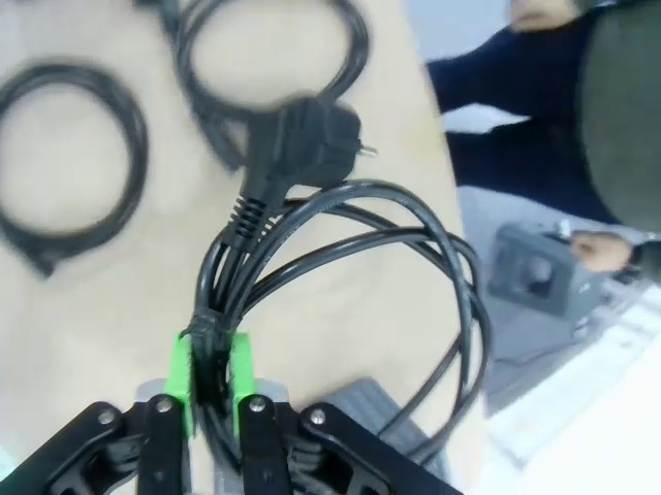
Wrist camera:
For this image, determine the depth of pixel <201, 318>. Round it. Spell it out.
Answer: Five inches.
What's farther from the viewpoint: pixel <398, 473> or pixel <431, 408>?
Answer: Pixel <431, 408>.
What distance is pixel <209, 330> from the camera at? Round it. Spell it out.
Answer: Five inches.
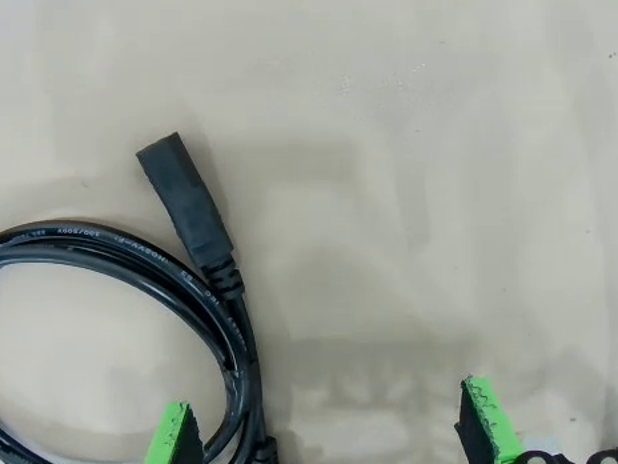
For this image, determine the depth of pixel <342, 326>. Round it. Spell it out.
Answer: Seven inches.
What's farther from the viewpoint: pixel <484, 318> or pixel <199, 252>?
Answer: Pixel <484, 318>.
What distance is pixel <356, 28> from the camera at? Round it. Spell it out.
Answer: Six inches.
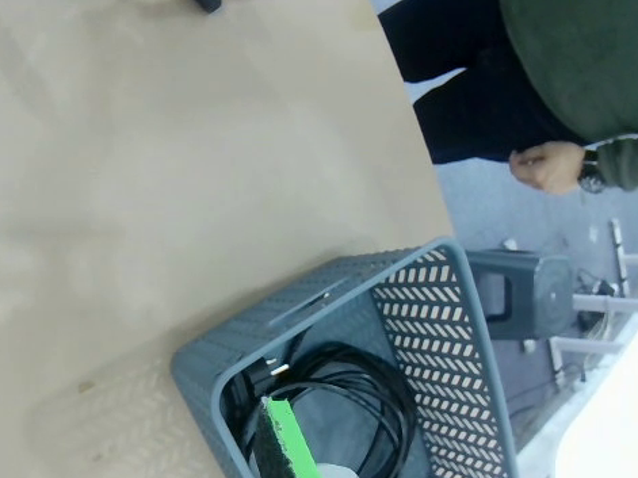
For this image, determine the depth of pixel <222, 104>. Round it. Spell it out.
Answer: Fifteen inches.
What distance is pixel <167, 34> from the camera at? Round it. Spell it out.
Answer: Fifteen inches.
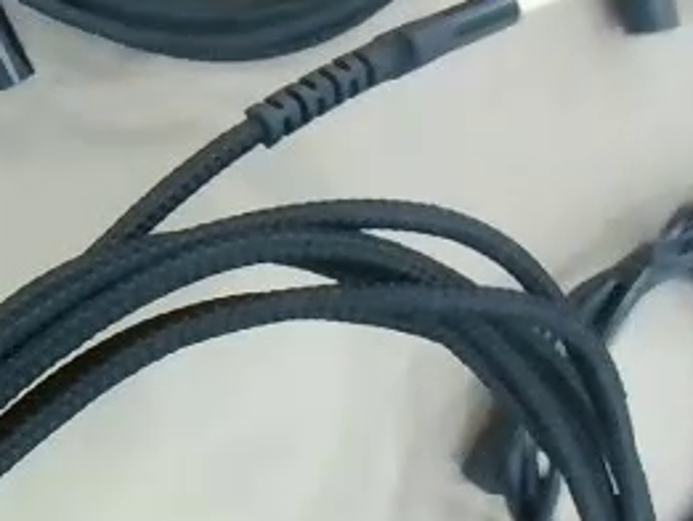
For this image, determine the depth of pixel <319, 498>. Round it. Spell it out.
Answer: Ten inches.
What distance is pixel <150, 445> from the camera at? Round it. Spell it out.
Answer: Ten inches.
